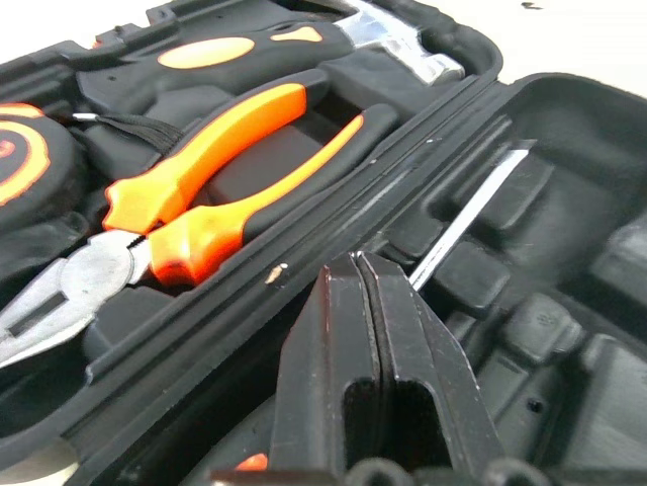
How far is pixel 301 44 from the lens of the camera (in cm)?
16.9

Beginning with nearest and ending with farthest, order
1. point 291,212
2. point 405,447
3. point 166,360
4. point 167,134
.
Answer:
1. point 405,447
2. point 166,360
3. point 291,212
4. point 167,134

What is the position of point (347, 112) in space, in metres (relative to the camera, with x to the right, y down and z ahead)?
(0.009, -0.050, 0.153)

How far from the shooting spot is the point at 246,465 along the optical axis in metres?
0.075

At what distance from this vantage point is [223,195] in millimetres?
126

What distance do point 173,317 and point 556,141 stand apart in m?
0.145

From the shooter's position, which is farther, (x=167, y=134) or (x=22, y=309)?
(x=167, y=134)

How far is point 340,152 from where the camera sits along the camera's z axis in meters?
0.128

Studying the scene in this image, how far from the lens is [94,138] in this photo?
13.8cm

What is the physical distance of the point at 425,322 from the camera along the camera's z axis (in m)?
0.068

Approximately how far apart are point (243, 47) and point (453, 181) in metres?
0.103

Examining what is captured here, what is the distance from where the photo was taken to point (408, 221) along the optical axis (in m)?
0.117

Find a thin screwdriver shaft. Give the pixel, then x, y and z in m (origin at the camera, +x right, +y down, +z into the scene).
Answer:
[470, 218], at (0.045, -0.008, 0.123)

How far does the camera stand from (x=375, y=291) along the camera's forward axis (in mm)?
75

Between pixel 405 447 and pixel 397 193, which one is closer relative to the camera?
pixel 405 447

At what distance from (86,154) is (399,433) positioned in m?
0.134

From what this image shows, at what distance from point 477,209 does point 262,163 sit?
0.071 metres

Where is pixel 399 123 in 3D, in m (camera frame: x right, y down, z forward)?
(0.027, -0.043, 0.143)
